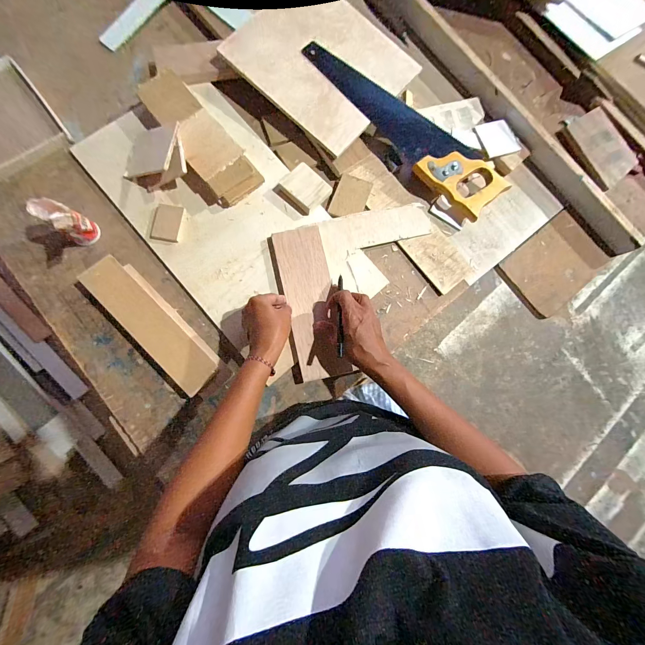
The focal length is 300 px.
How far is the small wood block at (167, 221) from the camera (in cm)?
46.8
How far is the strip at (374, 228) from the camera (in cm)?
50.1
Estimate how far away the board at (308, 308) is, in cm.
47.2
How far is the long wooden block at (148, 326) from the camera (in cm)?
44.1
